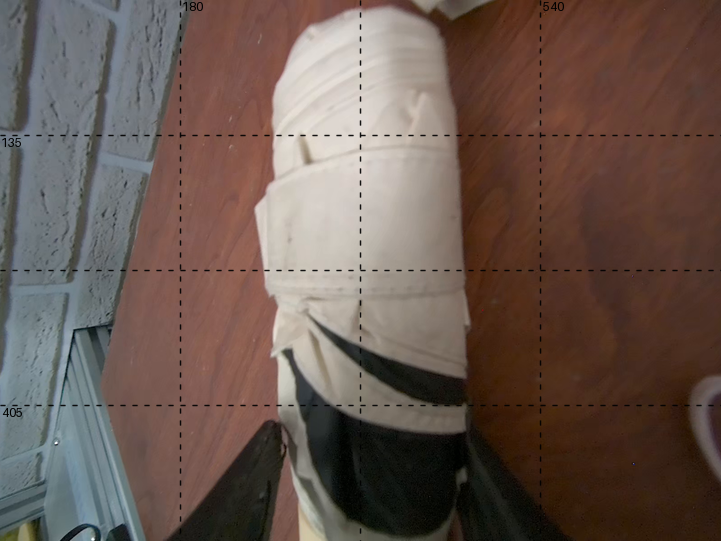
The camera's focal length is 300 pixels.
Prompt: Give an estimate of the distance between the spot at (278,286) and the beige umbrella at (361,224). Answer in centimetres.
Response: 2.9 cm.

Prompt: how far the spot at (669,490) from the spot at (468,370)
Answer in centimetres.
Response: 4.7 cm.

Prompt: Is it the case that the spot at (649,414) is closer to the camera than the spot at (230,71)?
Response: Yep.

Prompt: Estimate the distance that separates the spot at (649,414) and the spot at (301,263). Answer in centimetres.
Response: 8.6 cm.

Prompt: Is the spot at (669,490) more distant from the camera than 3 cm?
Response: Yep.

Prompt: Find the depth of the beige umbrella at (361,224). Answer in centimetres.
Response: 6.9 cm.

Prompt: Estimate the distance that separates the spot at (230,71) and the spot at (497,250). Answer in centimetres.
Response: 16.9 cm.

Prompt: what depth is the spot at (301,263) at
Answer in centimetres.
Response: 7.6 cm.

